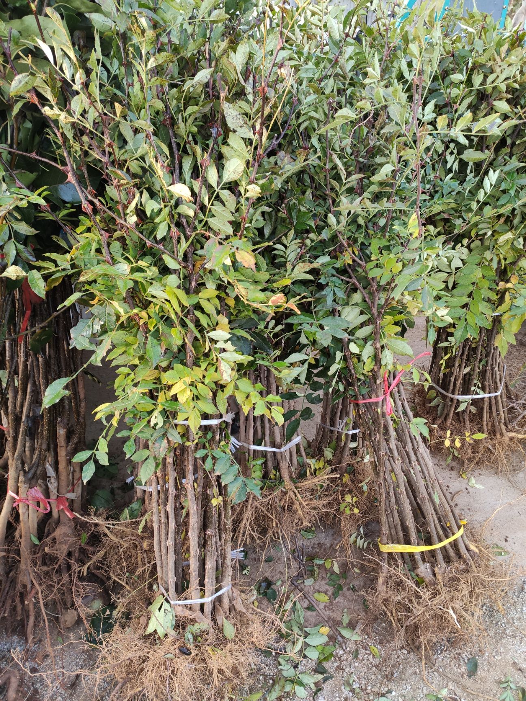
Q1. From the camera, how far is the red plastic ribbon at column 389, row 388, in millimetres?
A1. 934 mm

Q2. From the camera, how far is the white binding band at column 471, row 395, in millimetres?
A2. 1276 mm

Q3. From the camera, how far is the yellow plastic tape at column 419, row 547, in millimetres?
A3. 935 mm

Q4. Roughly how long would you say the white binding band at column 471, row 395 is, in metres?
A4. 0.15 m

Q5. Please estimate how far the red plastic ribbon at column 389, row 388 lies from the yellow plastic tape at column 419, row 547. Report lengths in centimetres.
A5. 26 cm

